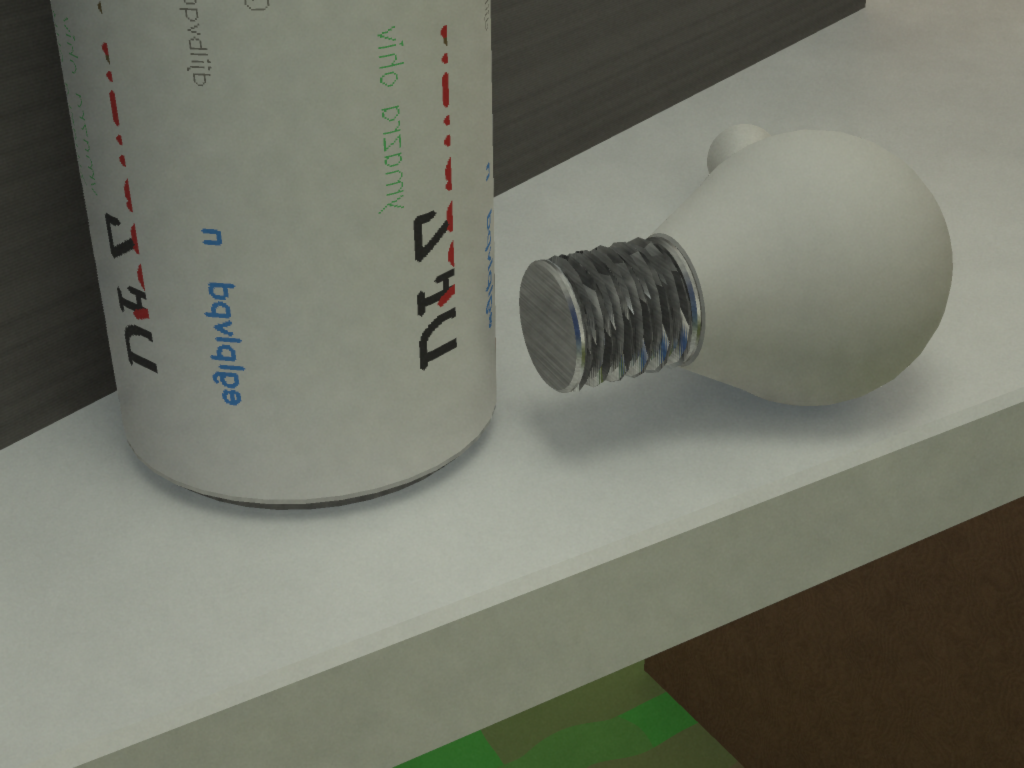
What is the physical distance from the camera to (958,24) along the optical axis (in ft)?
1.763

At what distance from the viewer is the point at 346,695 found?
0.716 ft

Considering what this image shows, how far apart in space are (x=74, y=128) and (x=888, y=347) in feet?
0.491

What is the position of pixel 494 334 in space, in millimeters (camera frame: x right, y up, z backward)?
(-3, 10, -264)

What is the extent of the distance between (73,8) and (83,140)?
0.91 inches

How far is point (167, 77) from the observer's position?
0.680 feet

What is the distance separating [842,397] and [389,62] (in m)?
0.112

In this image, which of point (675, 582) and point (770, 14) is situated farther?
point (770, 14)

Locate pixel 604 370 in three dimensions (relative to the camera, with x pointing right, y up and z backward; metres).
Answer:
(0.017, 0.002, -0.248)

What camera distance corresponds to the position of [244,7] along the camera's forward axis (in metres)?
0.200

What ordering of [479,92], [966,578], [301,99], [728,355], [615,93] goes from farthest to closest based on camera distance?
1. [966,578]
2. [615,93]
3. [728,355]
4. [479,92]
5. [301,99]

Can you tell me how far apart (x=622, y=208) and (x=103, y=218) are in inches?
6.89

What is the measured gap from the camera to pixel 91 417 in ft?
0.912

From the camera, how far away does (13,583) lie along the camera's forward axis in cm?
23.0

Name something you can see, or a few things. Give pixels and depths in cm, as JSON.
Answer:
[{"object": "bulb", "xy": [758, 279], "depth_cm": 24.7}]

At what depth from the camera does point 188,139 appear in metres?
0.211

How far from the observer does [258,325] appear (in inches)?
8.89

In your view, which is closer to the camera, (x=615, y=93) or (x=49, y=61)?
(x=49, y=61)
